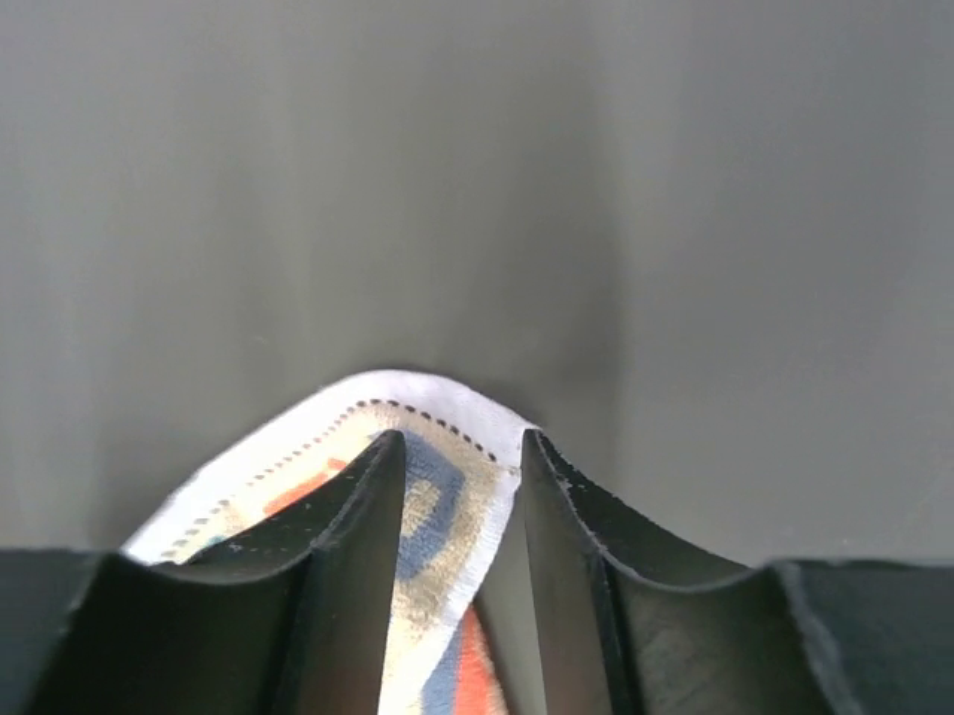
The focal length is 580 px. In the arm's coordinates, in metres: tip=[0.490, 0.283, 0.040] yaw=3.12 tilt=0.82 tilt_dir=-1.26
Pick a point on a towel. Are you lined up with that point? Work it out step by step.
Towel: pixel (462, 438)
Spot straight below the gripper: (485, 441)
Offset right in the image ≈ -0.007 m
Offset up in the image ≈ 0.001 m
Image right, in the arm's axes = (cos(yaw), sin(yaw)) = (cos(3.12), sin(3.12)) = (-1.000, 0.022)
Image up, in the arm's axes = (-sin(yaw), cos(yaw)) = (-0.022, -1.000)
Move = offset right × image right + offset up × image up = -0.007 × (-1.000, 0.022) + 0.001 × (-0.022, -1.000) = (0.007, -0.001) m
New position = tip + move = (0.490, 0.283) + (0.007, -0.001) = (0.497, 0.282) m
Distance to move = √(0.007² + (-0.001)²) = 0.007 m
Lined up (within 0.02 m)? 0.007 < 0.02, so yes
